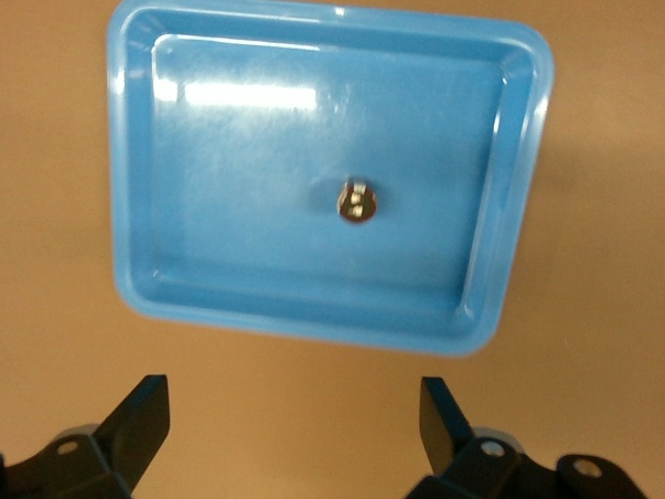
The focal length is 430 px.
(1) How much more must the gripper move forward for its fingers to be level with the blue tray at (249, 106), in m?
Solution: About 0.202 m, forward only.
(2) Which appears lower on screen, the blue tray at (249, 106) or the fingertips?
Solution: The fingertips are lower in the 2D image.
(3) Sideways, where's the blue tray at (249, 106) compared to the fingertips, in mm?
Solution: Best guess: 49 mm to the left.
